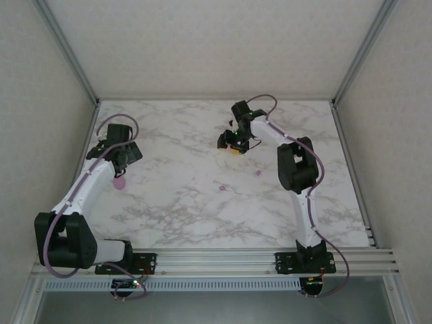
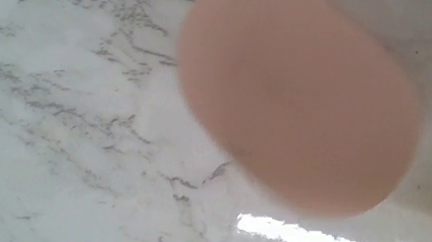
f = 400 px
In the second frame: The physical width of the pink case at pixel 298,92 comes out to 8 centimeters.
